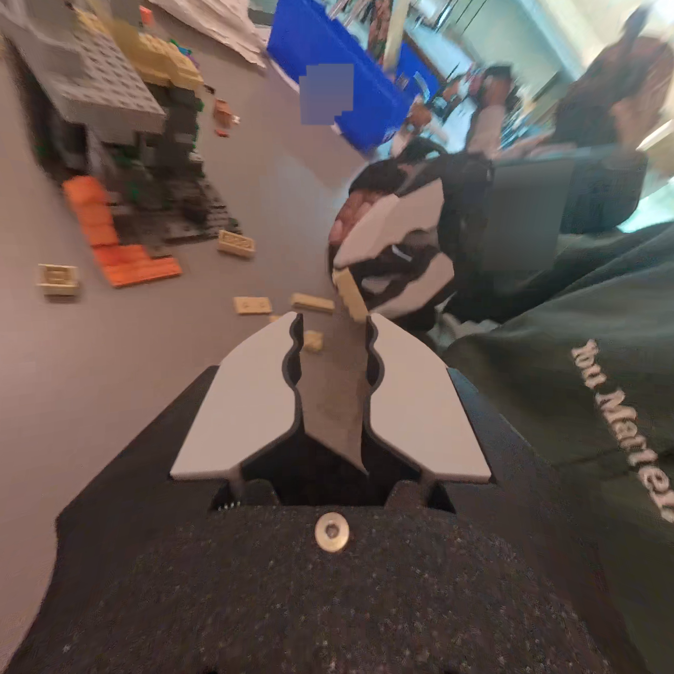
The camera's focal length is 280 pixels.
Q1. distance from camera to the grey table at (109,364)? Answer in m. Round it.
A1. 0.18 m

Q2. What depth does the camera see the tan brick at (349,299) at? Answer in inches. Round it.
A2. 7 in

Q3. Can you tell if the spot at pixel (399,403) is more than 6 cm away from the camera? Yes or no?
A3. yes

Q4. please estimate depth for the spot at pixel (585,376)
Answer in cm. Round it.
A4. 23 cm

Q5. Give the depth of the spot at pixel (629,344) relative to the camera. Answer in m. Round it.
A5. 0.22 m

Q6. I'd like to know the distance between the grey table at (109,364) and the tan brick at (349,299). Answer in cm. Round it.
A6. 16 cm

